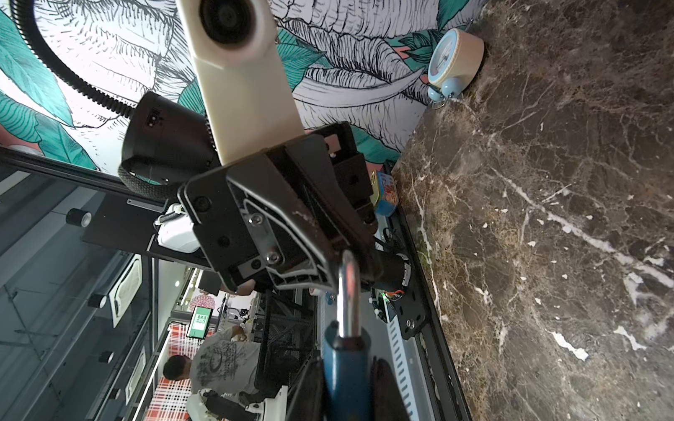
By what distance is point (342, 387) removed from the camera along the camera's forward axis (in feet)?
0.233

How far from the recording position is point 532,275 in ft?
0.925

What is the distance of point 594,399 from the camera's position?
20.9cm

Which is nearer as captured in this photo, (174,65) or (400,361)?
(400,361)

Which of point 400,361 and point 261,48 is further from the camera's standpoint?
point 400,361

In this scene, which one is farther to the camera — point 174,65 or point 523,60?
point 174,65

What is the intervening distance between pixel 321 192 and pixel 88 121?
774mm

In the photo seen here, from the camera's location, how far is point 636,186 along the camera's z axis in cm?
21.7

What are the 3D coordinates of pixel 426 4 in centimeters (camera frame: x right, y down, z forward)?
(16.9, -36.3, 53.0)

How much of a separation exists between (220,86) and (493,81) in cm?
41.8

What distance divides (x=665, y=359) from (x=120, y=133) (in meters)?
0.895

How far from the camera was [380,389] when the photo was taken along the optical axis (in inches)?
2.83

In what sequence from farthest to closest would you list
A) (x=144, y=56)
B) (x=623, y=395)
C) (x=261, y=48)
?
(x=144, y=56) > (x=623, y=395) > (x=261, y=48)

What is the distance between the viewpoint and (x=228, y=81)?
0.135 m

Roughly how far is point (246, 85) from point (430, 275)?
38.7 centimetres

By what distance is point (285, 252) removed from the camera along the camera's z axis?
0.143 m

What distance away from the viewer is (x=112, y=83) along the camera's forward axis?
0.592 metres

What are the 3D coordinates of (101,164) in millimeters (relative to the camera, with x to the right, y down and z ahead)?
(-576, -106, 705)

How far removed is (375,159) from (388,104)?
137 mm

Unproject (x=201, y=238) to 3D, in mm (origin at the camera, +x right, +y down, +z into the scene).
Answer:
(-69, 14, 147)

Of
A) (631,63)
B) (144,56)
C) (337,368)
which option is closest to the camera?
(337,368)

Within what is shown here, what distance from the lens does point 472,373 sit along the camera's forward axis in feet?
1.047

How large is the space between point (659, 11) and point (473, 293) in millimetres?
299
